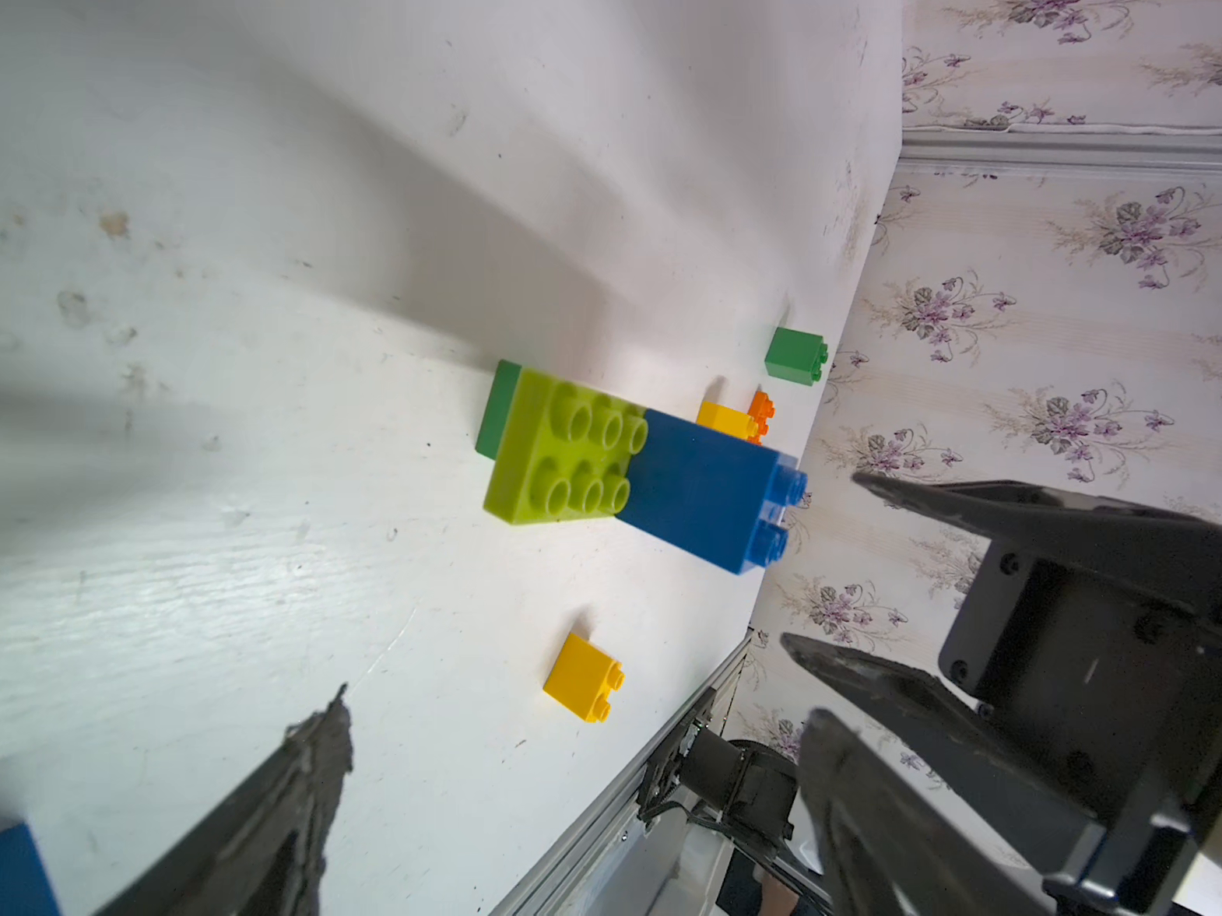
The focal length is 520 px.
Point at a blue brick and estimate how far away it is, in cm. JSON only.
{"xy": [716, 486], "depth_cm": 14.0}
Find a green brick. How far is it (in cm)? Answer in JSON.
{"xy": [576, 434], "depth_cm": 11.8}
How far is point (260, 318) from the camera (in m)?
0.11
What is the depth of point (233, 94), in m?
0.10
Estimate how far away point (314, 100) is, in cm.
11.0
